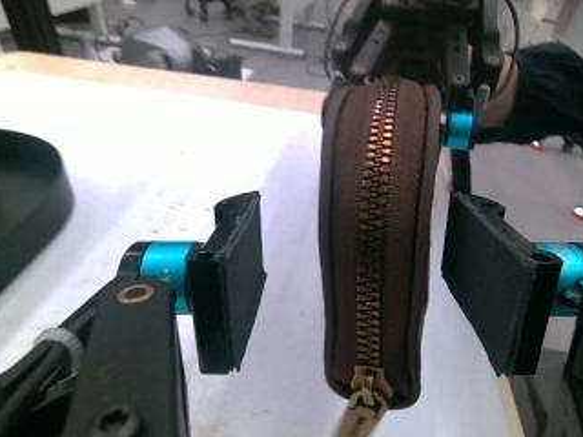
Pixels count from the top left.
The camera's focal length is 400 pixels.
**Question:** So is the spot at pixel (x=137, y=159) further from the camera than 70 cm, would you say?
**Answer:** No

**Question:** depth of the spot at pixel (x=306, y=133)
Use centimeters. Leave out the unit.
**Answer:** 41.2

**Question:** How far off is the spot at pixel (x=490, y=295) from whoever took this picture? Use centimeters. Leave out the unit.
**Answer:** 8.2

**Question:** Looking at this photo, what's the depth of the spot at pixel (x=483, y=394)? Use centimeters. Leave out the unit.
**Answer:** 20.2

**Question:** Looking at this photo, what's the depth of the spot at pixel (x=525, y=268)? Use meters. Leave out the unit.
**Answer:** 0.071

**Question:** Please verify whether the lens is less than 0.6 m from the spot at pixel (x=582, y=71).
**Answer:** Yes

